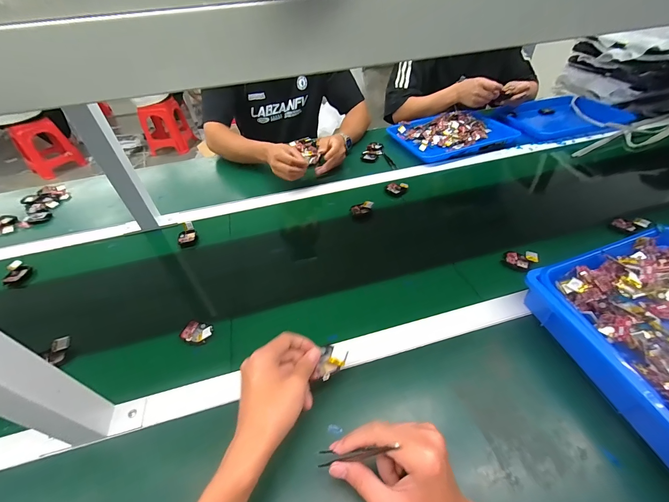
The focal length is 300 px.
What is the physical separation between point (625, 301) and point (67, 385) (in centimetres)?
70.4

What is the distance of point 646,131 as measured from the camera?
854mm

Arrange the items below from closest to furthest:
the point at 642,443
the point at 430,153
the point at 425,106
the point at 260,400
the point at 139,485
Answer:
the point at 260,400 < the point at 642,443 < the point at 139,485 < the point at 430,153 < the point at 425,106

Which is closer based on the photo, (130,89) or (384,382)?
(384,382)

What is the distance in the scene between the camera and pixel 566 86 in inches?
41.72

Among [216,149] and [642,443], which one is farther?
[216,149]

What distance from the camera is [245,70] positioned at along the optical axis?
34.80 inches

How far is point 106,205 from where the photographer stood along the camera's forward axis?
2.593 feet

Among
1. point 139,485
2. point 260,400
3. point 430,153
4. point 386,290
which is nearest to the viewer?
point 260,400

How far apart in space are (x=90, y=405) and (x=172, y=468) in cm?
18.4

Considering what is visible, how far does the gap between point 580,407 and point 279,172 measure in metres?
0.683

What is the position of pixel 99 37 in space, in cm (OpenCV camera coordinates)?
(-46.7, -42.5, 59.6)

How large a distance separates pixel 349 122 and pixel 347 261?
0.426m

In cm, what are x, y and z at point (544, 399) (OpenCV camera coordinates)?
(27.4, 19.4, 39.1)

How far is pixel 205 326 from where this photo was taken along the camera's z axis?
481 millimetres

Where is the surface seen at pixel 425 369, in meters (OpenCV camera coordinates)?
(0.125, 0.162, 0.411)

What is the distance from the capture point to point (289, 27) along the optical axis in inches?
34.39

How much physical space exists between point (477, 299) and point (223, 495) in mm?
440

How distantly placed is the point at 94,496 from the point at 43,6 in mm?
528

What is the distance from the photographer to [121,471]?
1.372 ft

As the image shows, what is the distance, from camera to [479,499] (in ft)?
1.032

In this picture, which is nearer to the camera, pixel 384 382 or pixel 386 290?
pixel 384 382

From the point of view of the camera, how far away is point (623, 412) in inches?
14.07
